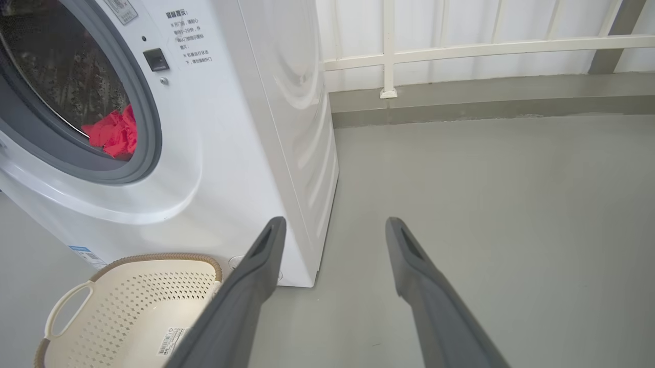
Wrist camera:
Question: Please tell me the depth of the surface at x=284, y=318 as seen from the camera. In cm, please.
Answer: About 47.8 cm.

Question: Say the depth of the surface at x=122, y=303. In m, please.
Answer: About 0.502 m.

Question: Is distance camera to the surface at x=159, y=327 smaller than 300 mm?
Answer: No.

